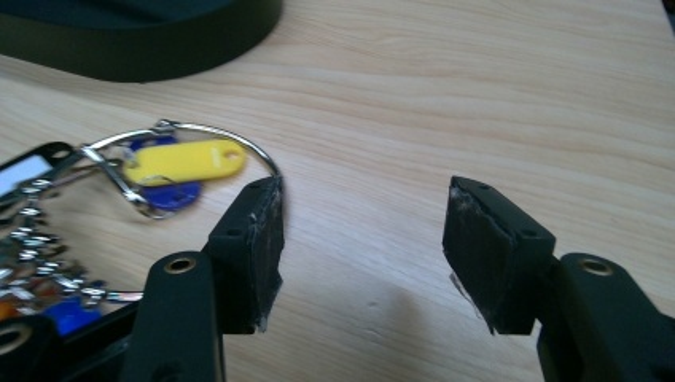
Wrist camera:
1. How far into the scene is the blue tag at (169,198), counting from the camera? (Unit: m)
0.136
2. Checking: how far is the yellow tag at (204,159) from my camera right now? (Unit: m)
0.147
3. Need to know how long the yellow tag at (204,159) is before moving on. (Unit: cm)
4.8
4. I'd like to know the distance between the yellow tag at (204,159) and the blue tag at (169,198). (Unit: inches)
0.9
